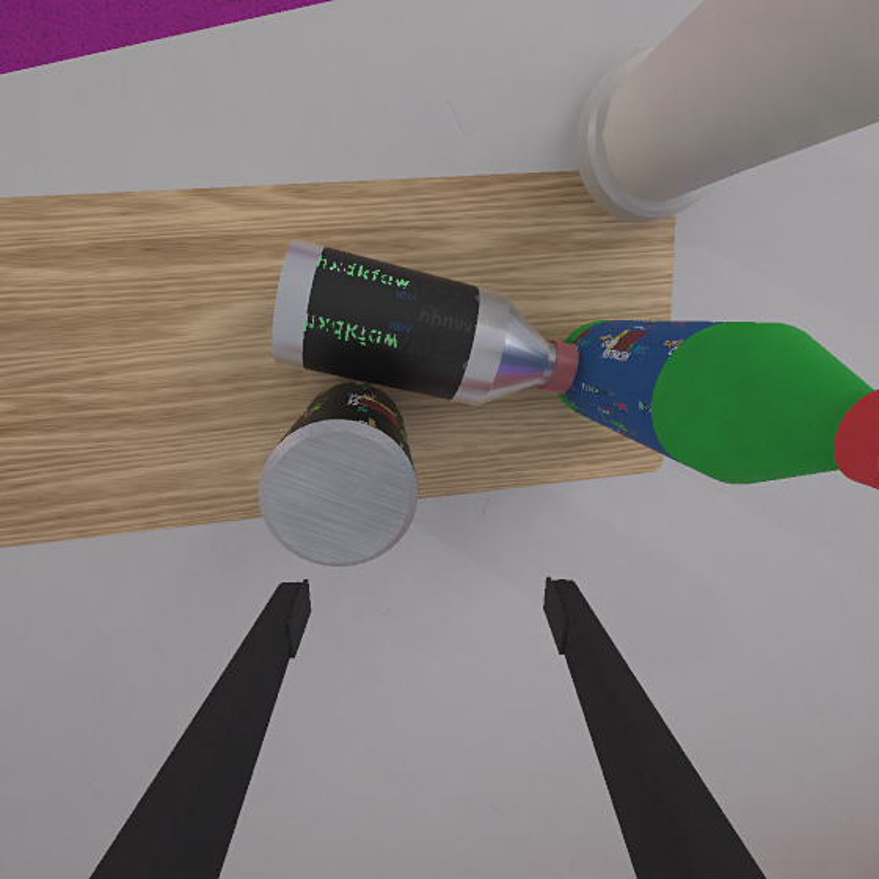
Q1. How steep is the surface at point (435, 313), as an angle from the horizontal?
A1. approx. 23 degrees

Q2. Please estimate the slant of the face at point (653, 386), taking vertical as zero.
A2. approx. 0 degrees

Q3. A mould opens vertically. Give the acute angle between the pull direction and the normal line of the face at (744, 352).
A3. approx. 64 degrees

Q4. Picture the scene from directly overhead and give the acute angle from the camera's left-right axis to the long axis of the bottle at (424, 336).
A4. approx. 13 degrees

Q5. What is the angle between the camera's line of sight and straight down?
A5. approx. 16 degrees

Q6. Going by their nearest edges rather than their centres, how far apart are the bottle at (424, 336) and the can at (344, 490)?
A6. approx. 5mm

